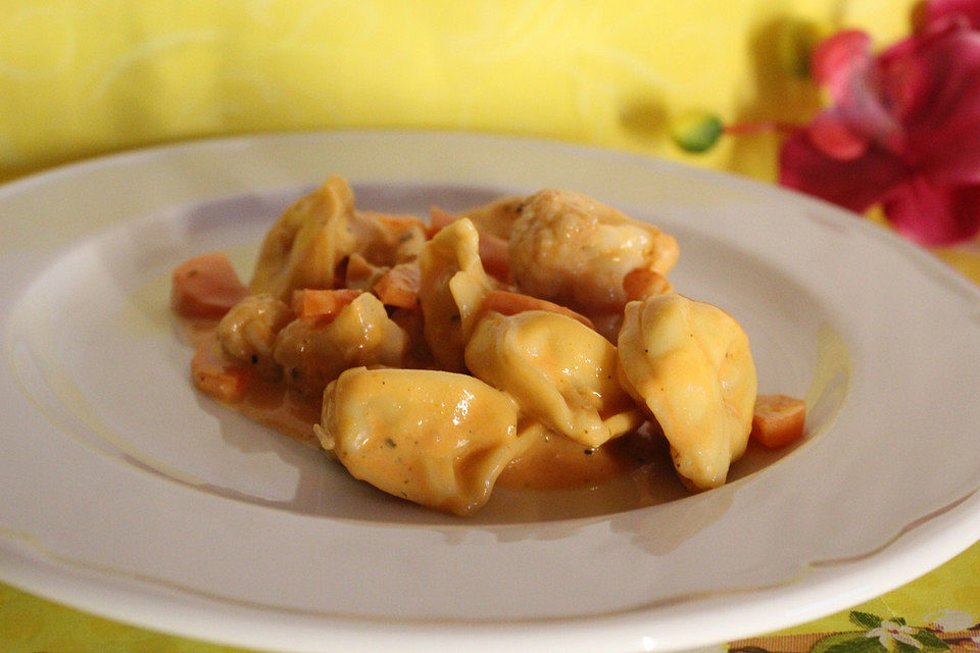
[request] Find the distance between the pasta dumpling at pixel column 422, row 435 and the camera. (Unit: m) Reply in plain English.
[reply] In camera coordinates, the pasta dumpling at pixel column 422, row 435 has a depth of 0.292m.
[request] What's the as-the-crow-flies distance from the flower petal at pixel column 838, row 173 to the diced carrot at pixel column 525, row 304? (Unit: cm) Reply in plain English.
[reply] The diced carrot at pixel column 525, row 304 lies at a distance from the flower petal at pixel column 838, row 173 of about 19.5cm.
